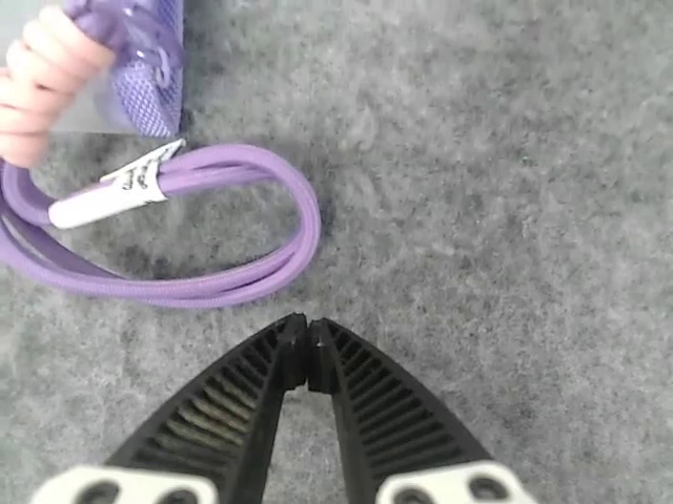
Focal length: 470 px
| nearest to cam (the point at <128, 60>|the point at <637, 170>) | the point at <128, 60> |
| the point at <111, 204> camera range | 11.9 centimetres |
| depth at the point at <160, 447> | 8.3 centimetres |
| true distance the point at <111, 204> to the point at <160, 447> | 6.4 centimetres |
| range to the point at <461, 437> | 8.7 centimetres |
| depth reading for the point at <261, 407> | 9.3 centimetres |
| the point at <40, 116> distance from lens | 10.5 centimetres |
